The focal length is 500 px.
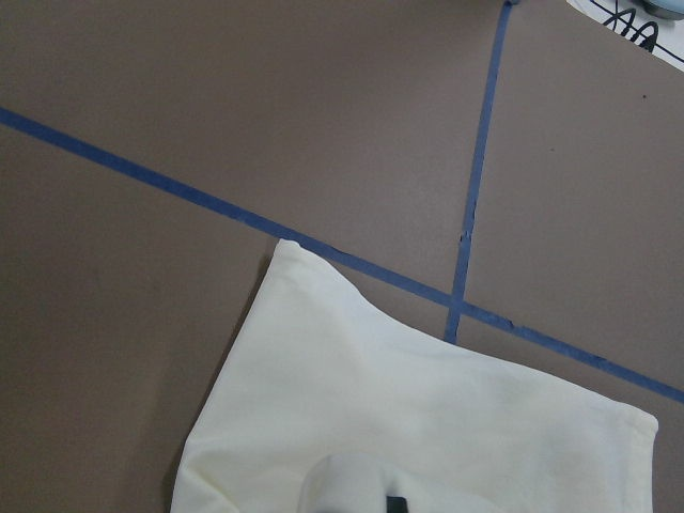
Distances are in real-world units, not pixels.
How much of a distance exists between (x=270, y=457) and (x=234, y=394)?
41 millimetres

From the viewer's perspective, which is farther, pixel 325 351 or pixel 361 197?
pixel 361 197

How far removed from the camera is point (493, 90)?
1.527 feet

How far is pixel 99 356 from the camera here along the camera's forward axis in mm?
279

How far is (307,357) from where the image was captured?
1.017 ft

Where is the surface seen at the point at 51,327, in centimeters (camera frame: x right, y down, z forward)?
(-16.1, 3.8, 27.5)

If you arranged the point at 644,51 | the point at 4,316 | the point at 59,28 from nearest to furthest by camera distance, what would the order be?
the point at 4,316 < the point at 59,28 < the point at 644,51

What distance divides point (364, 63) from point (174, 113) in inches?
6.65

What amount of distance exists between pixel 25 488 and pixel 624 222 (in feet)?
1.631

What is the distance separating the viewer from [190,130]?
0.346 m

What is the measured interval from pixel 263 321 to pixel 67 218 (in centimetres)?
13.2

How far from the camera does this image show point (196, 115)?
0.351m

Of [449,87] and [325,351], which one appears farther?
[449,87]

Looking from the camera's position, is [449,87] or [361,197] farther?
[449,87]

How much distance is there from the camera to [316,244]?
347mm

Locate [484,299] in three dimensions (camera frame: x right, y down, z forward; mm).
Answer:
(108, 31, 379)

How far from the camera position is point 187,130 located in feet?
1.131

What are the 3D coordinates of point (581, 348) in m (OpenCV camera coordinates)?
(0.190, 0.071, 0.394)

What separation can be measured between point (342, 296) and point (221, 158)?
0.128 m

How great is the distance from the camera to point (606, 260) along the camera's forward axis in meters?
0.438

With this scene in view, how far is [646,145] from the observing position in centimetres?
51.6

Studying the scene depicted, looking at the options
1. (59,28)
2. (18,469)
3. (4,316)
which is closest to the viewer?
(18,469)

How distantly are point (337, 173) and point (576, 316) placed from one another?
0.741 ft
